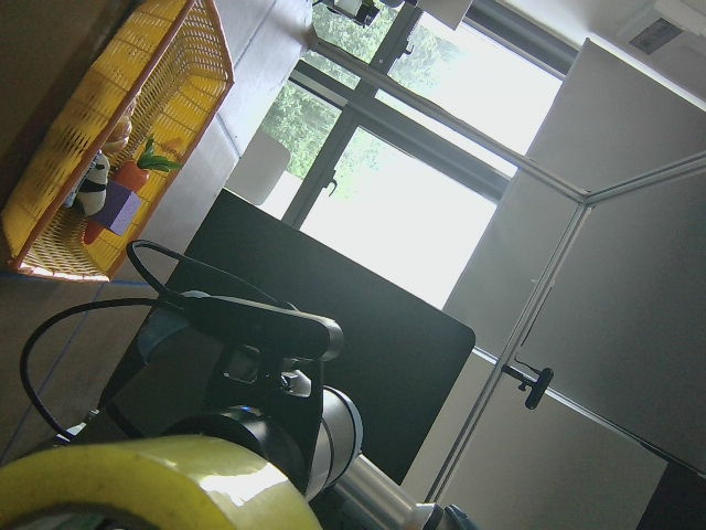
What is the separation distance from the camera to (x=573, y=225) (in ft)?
4.927

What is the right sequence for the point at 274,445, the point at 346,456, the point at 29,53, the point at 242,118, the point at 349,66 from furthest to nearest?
the point at 349,66, the point at 242,118, the point at 29,53, the point at 346,456, the point at 274,445

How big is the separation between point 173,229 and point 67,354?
0.368m

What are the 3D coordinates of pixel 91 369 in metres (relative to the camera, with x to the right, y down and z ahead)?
(-0.589, 0.227, 1.151)

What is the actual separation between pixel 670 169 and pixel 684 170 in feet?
0.135

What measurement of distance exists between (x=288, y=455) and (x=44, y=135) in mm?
492

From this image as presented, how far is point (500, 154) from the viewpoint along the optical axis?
1487 mm

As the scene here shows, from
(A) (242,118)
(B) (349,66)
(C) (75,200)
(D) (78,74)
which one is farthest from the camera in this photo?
(B) (349,66)

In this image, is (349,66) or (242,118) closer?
(242,118)

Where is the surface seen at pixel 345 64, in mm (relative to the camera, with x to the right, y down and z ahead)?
(-22, -585, 1477)

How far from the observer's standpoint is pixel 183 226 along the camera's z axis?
49.66 inches

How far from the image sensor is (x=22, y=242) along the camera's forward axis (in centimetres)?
55.9

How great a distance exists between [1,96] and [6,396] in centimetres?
55.3

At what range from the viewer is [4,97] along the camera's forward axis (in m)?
0.496

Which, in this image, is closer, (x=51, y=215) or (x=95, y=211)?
(x=51, y=215)

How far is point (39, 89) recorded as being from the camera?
0.536 m

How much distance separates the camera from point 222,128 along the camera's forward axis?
1.149m

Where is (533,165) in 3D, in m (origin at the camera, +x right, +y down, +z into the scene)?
(0.524, -0.300, 1.495)

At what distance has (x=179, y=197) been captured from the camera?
1118 millimetres

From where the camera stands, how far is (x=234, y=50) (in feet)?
3.192

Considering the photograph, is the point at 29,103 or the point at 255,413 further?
the point at 29,103

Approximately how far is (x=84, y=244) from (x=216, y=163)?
0.521 m

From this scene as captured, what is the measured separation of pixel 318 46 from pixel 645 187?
956 millimetres
